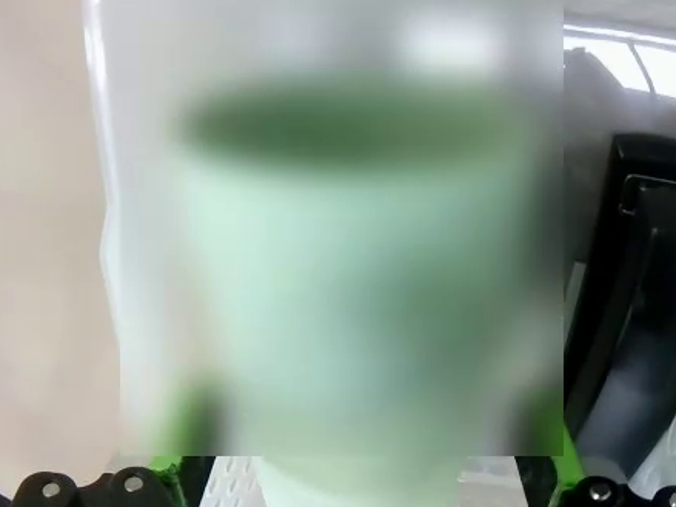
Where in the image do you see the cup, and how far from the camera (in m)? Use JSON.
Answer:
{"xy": [351, 293], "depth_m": 0.101}

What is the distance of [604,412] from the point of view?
0.463 ft

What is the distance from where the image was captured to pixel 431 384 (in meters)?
0.11

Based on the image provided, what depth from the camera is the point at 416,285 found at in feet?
0.33

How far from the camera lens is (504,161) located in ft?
0.30

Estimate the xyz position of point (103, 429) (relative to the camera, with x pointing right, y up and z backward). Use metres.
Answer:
(-0.139, -0.106, -0.303)

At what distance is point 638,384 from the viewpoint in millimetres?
132

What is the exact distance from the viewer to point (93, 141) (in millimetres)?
217

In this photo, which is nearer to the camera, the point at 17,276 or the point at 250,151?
the point at 250,151

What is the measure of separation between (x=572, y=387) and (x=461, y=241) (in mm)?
88

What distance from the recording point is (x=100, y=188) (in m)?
0.23

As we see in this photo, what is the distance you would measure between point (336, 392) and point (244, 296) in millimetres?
27

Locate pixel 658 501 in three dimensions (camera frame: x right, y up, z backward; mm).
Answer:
(60, -47, -86)

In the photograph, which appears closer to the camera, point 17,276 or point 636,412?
point 636,412

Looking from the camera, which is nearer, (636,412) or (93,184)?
(636,412)

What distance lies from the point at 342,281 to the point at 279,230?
1.5 centimetres

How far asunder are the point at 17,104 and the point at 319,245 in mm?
201

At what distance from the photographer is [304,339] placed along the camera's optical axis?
107 mm
